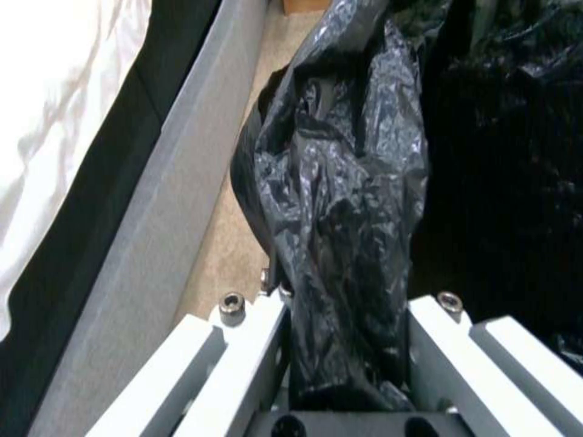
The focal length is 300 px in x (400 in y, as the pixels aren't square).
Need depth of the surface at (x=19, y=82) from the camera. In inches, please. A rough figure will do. Roughly 10 inches from the viewpoint.
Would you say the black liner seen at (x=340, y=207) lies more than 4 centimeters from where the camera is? Yes
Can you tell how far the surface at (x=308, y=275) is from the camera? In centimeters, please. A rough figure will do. About 9 centimeters.
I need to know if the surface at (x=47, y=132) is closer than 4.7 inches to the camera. No
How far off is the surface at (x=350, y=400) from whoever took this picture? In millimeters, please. Its depth is about 87 millimeters.
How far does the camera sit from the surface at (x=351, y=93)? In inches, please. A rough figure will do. I'd say 4 inches.
